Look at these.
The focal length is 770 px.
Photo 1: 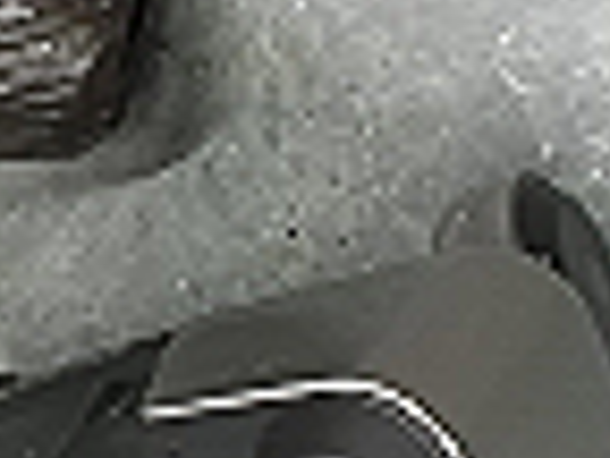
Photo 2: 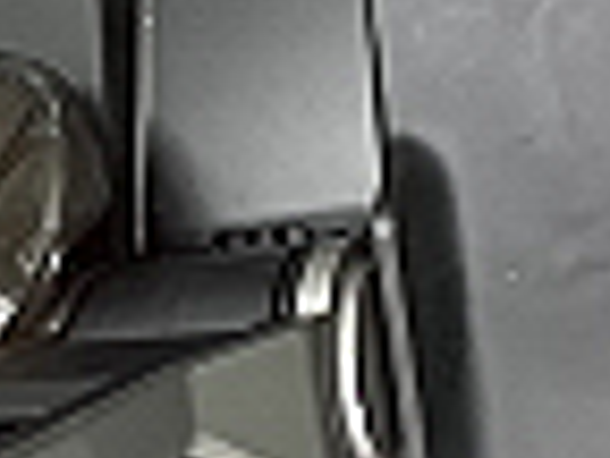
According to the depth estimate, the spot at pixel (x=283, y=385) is 31.4 cm from the camera.
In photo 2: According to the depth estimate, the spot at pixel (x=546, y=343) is 37.8 cm from the camera.
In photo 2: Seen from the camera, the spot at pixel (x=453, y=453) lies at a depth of 38.6 cm.
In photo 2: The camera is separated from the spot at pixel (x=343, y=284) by 34.7 cm.
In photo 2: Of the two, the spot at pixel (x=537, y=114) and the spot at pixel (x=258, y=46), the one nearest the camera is the spot at pixel (x=537, y=114).
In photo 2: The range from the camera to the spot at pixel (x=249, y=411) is 29.9 cm.
